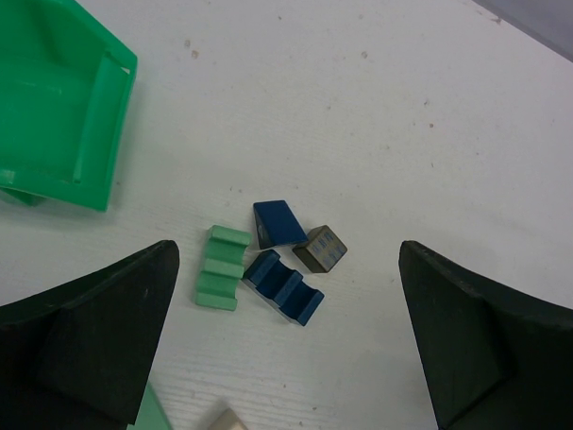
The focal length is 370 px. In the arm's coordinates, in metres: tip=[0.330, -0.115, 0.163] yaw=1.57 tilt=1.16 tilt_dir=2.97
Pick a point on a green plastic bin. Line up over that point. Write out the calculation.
Green plastic bin: pixel (65, 73)
Going straight down, the gripper lands at: (222, 288)
Offset right in the image ≈ -0.129 m
Offset up in the image ≈ 0.157 m
Image right, in the arm's axes = (cos(yaw), sin(yaw)) = (cos(1.57), sin(1.57)) = (0.001, 1.000)
Image up, in the arm's axes = (-sin(yaw), cos(yaw)) = (-1.000, 0.001)
Move = offset right × image right + offset up × image up = -0.129 × (0.001, 1.000) + 0.157 × (-1.000, 0.001) = (-0.157, -0.129) m
Goal = tip + move = (0.330, -0.115) + (-0.157, -0.129) = (0.173, -0.244) m
Length of the move = √((-0.157)² + (-0.129)²) = 0.203 m
Lined up before moving (within 0.02 m)? 0.203 ≥ 0.02, so no
